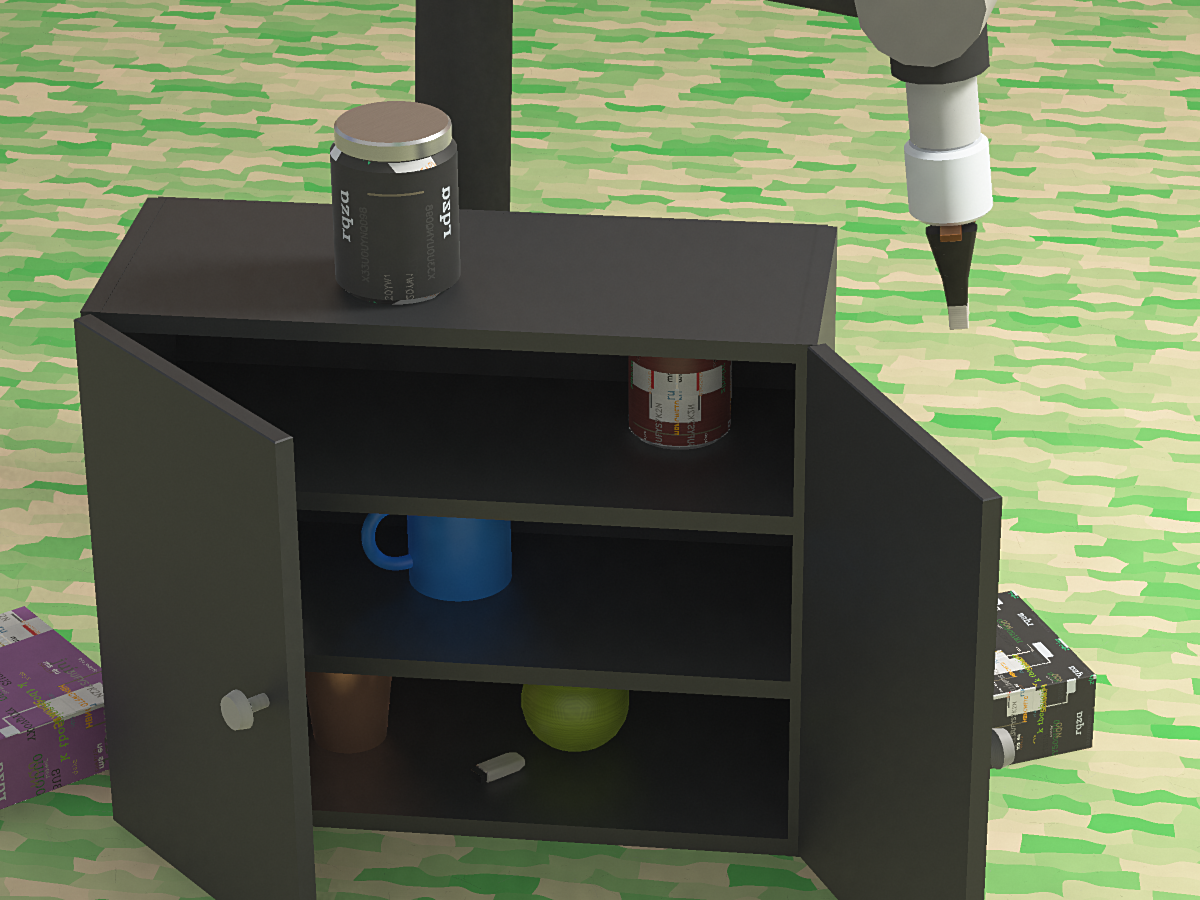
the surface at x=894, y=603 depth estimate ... 2.48 metres
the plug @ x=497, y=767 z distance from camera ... 2.78 metres
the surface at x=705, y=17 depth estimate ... 4.27 metres
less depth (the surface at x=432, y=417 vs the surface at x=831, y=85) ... the surface at x=432, y=417
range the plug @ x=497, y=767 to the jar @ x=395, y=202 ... 0.47 metres
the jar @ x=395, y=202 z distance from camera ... 2.55 metres
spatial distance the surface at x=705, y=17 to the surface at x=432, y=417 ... 1.63 metres
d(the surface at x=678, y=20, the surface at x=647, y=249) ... 1.63 metres
